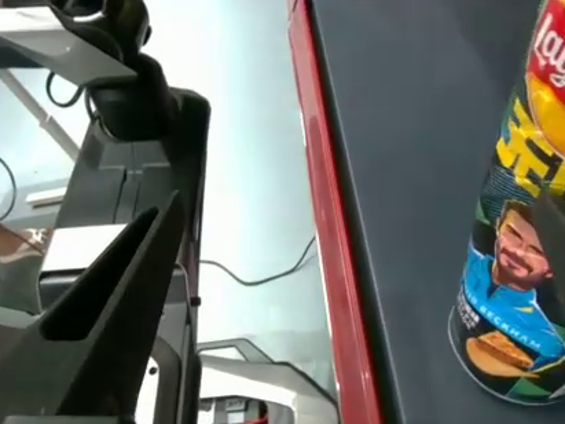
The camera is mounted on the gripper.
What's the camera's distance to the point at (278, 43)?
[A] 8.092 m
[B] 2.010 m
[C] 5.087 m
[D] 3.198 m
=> [B]
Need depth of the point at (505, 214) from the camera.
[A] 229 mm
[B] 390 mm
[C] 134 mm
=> [C]
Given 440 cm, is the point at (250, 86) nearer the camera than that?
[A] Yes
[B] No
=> [A]
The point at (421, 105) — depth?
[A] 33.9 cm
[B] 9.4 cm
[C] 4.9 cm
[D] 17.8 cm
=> [A]
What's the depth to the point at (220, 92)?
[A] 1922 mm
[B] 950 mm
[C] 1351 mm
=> [A]
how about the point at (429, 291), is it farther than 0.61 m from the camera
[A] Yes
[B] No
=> [B]
